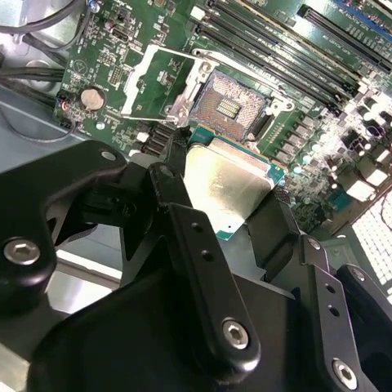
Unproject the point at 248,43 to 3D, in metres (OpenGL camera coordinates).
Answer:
(0.042, 0.124, -0.260)

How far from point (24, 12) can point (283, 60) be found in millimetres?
190

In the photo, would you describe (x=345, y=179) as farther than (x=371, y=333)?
Yes

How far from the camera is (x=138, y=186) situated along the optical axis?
109 millimetres

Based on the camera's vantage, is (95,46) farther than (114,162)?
Yes

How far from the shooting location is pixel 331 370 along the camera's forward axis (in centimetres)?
6.6

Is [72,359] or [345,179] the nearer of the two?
[72,359]

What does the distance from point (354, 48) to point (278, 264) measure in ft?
0.73

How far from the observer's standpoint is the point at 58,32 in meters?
0.28

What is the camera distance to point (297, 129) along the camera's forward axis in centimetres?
29.8

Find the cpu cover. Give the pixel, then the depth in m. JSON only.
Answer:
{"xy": [155, 82], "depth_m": 0.286}

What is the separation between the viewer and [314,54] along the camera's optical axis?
0.861 feet

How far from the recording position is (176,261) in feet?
0.26

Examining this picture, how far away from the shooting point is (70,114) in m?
0.30

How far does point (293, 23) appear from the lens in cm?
25.0

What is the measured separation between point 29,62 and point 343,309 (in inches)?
12.71

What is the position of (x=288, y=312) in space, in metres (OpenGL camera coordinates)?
(0.025, -0.031, -0.086)

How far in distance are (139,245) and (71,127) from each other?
24.1cm
